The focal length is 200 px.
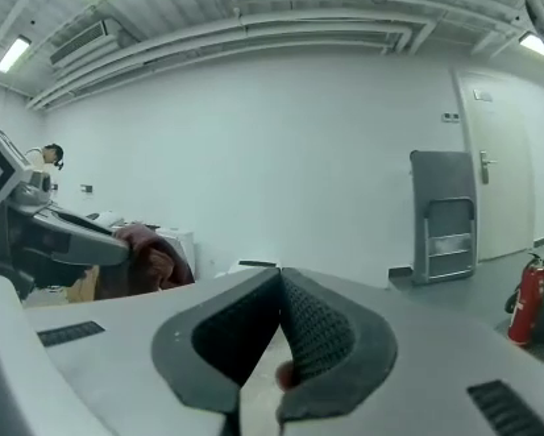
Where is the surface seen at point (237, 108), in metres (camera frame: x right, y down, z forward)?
(-0.350, -1.057, 1.739)

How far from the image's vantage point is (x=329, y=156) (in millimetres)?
1657

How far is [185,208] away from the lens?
6.353 feet

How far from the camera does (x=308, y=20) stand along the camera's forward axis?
1157 millimetres

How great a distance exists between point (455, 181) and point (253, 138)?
1.871 metres

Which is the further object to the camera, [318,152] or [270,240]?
[270,240]

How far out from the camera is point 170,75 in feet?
5.970

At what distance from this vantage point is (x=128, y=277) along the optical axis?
0.647 feet

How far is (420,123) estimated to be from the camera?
4.836ft

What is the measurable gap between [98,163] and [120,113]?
736 millimetres

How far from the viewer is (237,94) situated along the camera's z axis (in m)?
1.723

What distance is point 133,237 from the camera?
0.641 ft

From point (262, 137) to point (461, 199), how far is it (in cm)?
187.4

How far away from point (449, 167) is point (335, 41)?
1581 mm

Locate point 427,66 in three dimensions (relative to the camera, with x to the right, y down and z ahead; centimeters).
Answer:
(166.9, -150.9, 135.6)

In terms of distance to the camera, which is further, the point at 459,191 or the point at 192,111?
the point at 192,111

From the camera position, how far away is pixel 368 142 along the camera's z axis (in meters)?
1.588

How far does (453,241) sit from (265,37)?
2.584 meters

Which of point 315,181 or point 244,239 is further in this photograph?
point 244,239

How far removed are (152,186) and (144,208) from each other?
27.2cm

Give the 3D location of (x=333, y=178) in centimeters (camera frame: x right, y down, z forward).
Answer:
(54.6, -33.6, 167.5)
